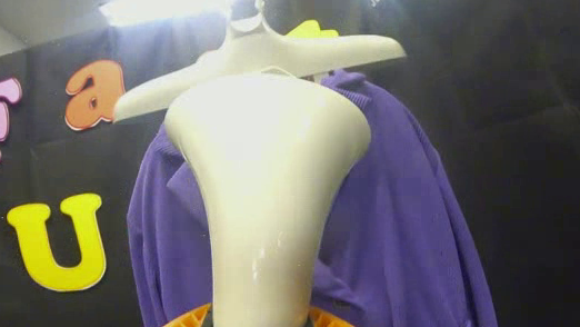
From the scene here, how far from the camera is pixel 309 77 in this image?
427mm

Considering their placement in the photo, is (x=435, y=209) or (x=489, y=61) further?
(x=489, y=61)

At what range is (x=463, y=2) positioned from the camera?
2.496 ft

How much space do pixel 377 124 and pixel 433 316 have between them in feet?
0.805

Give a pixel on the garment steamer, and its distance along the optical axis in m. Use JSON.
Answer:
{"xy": [259, 234], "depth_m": 0.120}

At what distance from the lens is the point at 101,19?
108.39 inches

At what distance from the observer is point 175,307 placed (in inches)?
13.29

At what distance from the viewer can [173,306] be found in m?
0.338

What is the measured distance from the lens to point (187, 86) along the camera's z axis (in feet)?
1.373

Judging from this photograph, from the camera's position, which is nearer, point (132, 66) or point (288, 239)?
point (288, 239)

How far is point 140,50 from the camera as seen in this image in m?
1.019

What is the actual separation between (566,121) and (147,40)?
3.807 feet

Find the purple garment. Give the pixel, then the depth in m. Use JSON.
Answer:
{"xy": [410, 234], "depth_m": 0.356}

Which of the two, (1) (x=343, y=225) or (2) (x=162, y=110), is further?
(2) (x=162, y=110)

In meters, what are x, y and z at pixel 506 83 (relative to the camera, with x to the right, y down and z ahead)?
(0.494, -0.197, 0.703)

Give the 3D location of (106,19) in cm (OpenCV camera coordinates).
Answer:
(-165.3, -150.4, 276.8)

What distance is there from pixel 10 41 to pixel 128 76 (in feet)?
8.052

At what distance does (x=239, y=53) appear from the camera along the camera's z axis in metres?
0.425

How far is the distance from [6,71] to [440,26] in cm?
135.5
